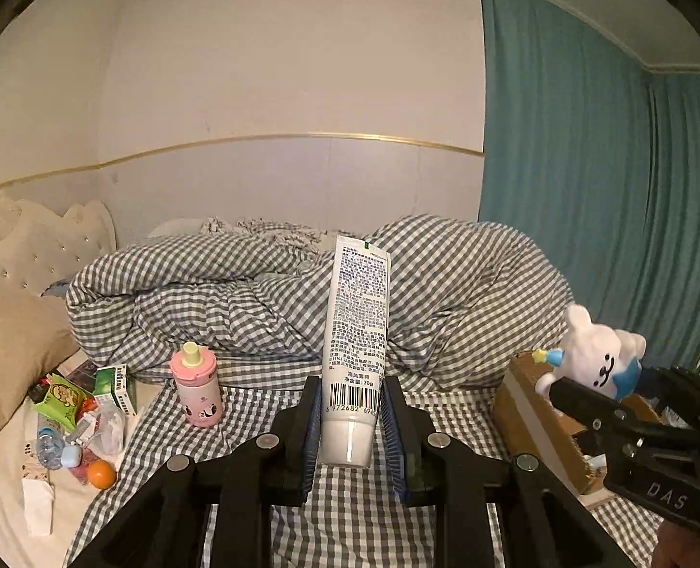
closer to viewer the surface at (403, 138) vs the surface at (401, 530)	the surface at (401, 530)
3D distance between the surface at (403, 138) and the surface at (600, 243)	1.49 meters
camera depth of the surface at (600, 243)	1.46 meters
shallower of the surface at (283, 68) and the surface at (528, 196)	the surface at (283, 68)
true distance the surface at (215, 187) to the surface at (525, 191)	1.57 meters
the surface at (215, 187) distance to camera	1.26 meters
